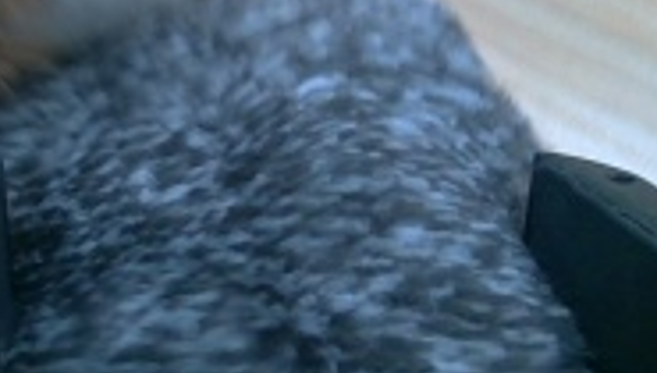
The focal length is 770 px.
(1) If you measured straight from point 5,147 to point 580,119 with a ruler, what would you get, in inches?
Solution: Roughly 4.0 inches.
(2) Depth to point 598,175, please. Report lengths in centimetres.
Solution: The camera is 9.4 centimetres from point 598,175.
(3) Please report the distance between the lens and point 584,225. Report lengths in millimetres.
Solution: Roughly 90 millimetres from the viewpoint.
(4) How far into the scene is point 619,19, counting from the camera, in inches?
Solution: I'd say 6.2 inches.
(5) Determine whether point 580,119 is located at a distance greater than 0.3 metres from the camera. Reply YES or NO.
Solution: NO
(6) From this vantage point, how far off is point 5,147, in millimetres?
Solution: Estimated at 100 millimetres.
